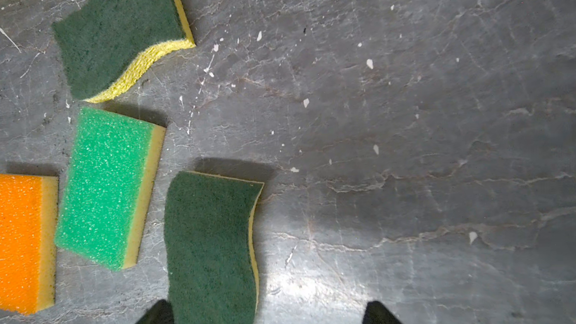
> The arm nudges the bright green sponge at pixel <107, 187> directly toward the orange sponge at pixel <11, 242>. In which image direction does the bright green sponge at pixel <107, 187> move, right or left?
Left
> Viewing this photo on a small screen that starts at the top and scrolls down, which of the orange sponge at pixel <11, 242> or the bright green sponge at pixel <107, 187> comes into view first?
The bright green sponge
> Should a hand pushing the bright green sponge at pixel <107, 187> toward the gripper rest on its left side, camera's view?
Yes
